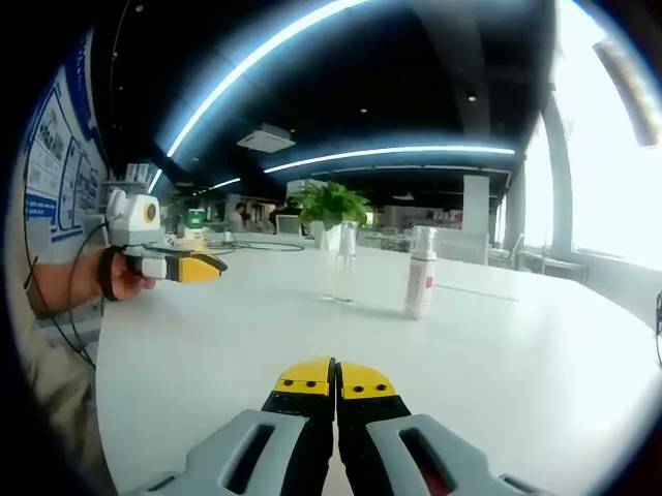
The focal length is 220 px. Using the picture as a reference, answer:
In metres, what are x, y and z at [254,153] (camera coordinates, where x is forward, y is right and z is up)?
(4.118, -1.844, 2.193)

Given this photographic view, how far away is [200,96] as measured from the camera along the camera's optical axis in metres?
2.075

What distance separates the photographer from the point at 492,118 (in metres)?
2.100

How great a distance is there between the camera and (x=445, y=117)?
96.76 inches

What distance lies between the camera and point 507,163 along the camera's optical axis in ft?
10.832

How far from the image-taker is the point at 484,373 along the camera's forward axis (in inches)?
5.57

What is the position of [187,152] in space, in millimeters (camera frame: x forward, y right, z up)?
(3705, -3488, 2346)

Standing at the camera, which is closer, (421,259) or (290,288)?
(421,259)

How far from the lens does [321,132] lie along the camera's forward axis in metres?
3.437

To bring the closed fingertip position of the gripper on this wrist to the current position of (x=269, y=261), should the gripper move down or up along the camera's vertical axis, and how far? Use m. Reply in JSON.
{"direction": "up", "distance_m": 0.035}

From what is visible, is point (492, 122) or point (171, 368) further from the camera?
point (492, 122)

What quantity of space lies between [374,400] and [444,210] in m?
5.597

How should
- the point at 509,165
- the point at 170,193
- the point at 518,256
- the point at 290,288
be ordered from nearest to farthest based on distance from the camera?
the point at 290,288
the point at 518,256
the point at 509,165
the point at 170,193

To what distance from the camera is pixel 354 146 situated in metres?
3.832

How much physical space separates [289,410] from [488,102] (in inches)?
130.19

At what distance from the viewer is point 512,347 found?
0.176 metres

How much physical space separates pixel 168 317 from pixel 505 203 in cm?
597.6

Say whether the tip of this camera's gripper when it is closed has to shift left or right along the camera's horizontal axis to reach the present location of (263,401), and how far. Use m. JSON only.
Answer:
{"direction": "left", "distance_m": 0.061}

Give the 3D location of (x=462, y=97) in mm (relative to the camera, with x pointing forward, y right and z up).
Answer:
(1922, 1555, 2003)

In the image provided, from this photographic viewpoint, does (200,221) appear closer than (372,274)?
No

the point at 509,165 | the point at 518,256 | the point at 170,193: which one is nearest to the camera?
the point at 518,256

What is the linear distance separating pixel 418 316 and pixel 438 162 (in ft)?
15.779

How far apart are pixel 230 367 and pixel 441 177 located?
216.85 inches

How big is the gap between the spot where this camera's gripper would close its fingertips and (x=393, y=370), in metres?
0.062

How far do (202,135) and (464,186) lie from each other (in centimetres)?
584.4

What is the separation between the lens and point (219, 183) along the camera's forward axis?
15.240 feet

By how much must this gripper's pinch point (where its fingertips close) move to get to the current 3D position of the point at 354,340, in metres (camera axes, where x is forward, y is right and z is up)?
(0.083, 0.003, -0.032)
